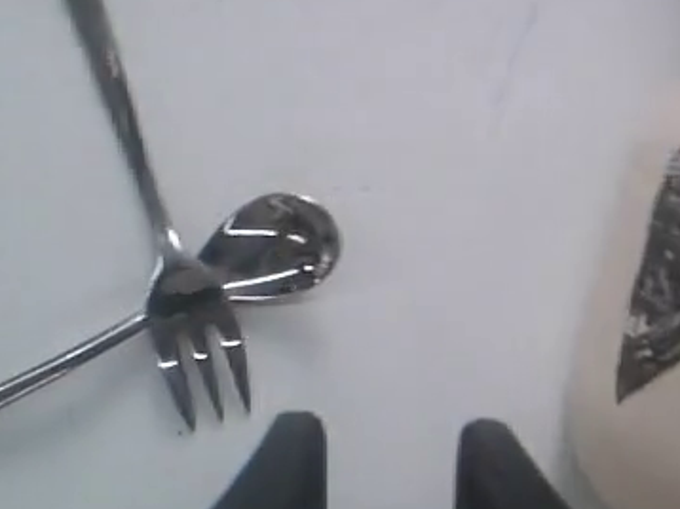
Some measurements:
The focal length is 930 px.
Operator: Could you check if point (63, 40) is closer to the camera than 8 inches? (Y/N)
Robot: N
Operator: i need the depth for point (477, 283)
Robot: roughly 11.3 inches
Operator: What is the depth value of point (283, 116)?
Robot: roughly 10.7 inches
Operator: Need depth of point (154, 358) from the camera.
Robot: roughly 10.5 inches
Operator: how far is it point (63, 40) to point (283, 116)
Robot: roughly 2.4 inches
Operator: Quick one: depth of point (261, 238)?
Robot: roughly 10.7 inches
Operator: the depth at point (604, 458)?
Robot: roughly 11.0 inches
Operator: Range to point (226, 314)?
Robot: roughly 10.6 inches
